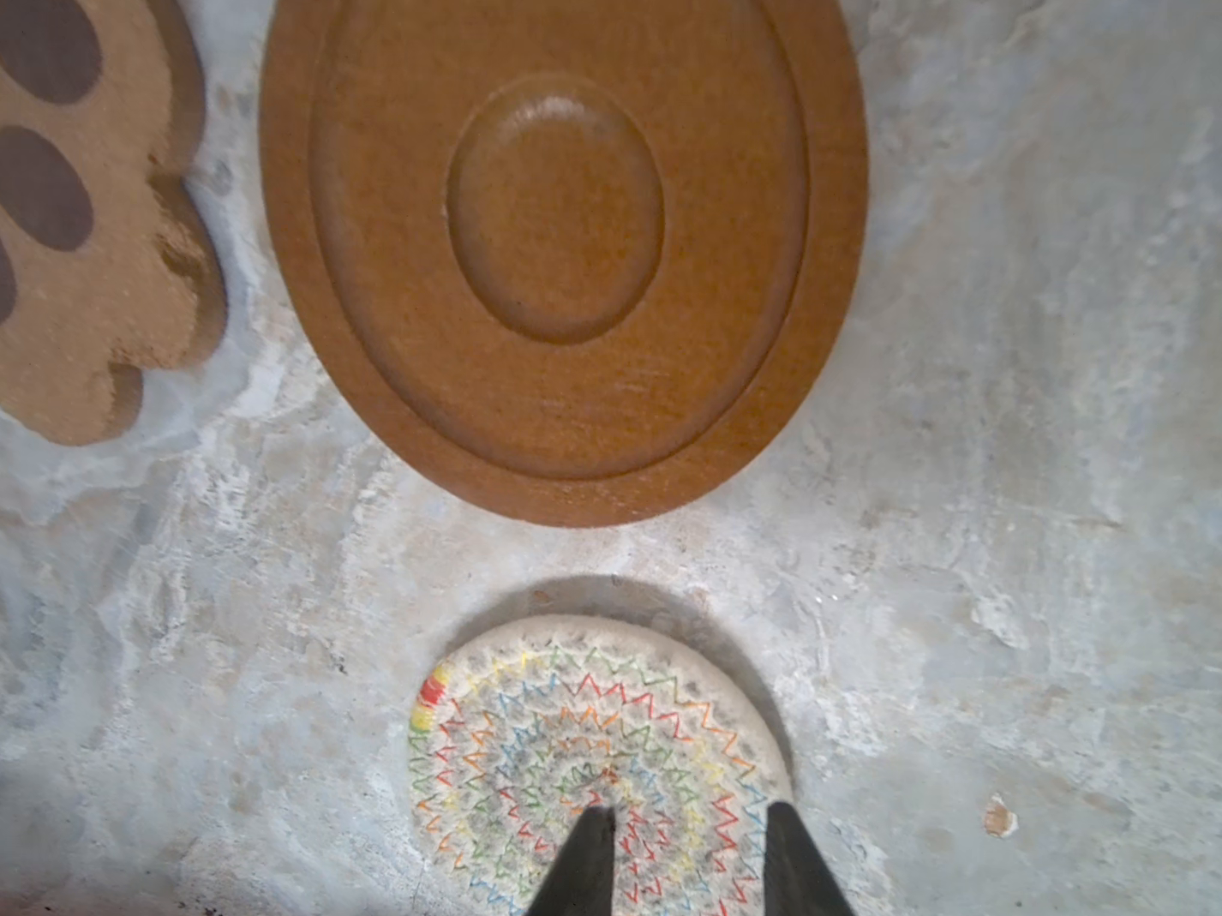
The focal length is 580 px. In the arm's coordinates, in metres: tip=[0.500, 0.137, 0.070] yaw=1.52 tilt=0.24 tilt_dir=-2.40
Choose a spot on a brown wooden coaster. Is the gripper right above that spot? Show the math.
Brown wooden coaster: at (566, 144)
Going straight down, the gripper lands at: (699, 694)
Gap right in the image ≈ -0.024 m
Gap up in the image ≈ 0.104 m
Image right, in the arm's axes = (cos(yaw), sin(yaw)) = (cos(1.52), sin(1.52)) = (0.051, 0.999)
Image up, in the arm's axes = (-sin(yaw), cos(yaw)) = (-0.999, 0.051)
Move = gap right × image right + gap up × image up = -0.024 × (0.051, 0.999) + 0.104 × (-0.999, 0.051) = (-0.105, -0.019) m
Target = tip + move = (0.500, 0.137) + (-0.105, -0.019) = (0.395, 0.118) m
Distance to move = √((-0.105)² + (-0.019)²) = 0.107 m
Lined up (within 0.02 m)? 0.107 ≥ 0.02, so no
